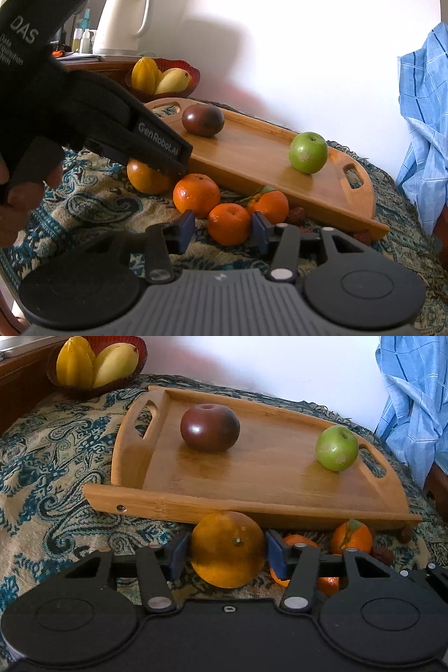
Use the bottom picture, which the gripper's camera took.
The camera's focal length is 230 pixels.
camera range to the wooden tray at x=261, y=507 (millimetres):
183
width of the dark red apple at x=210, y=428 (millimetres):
66
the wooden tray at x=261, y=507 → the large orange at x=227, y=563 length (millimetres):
67
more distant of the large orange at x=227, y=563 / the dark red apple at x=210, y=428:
dark red apple
